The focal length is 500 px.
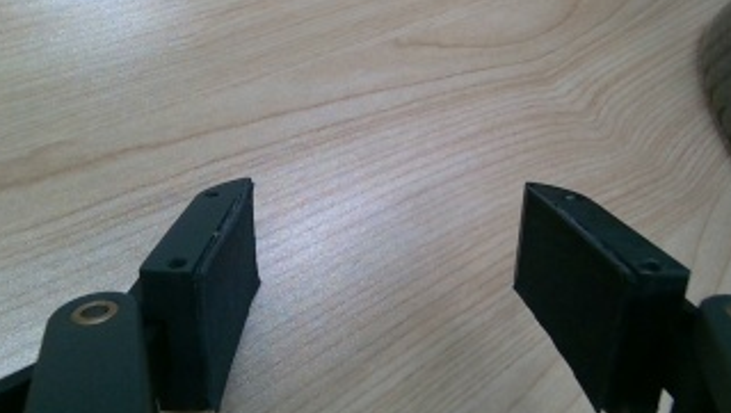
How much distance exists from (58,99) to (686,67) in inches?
8.83

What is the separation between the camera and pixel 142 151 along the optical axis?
4.40 inches

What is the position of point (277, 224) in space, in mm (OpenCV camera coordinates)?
(-21, 4, 114)

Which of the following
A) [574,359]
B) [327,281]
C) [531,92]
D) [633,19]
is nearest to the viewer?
[574,359]

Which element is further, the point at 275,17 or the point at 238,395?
the point at 275,17

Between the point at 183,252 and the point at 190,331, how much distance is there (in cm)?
1.1

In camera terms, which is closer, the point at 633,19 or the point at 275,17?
the point at 275,17

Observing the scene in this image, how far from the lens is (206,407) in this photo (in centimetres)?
6.9

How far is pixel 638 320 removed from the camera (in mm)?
70

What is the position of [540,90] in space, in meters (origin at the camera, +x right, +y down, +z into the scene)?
(0.058, -0.039, 0.167)

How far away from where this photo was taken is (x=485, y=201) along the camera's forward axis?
5.40 inches

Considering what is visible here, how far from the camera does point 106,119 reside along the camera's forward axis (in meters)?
0.112

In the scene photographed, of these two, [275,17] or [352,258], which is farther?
[275,17]

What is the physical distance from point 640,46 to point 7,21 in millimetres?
216

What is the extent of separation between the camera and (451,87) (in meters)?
0.154

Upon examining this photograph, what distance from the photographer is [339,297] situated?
0.365 ft

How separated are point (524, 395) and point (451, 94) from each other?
87mm

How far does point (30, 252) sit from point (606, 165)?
158mm

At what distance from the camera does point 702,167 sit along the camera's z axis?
17.5cm

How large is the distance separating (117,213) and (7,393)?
5.0 centimetres

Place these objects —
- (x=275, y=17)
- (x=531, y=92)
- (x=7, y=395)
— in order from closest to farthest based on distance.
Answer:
(x=7, y=395) < (x=275, y=17) < (x=531, y=92)

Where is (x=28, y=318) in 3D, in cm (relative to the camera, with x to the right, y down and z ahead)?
(-6.3, 2.1, 9.0)

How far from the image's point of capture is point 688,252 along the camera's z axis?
0.503 ft
